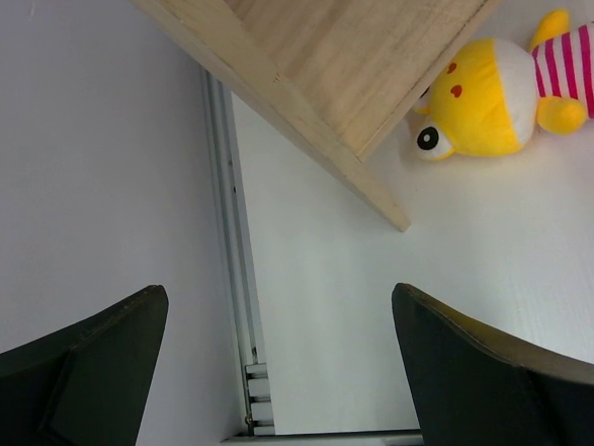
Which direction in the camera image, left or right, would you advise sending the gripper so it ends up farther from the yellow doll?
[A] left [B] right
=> A
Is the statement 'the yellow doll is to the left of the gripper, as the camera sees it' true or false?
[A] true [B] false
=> B
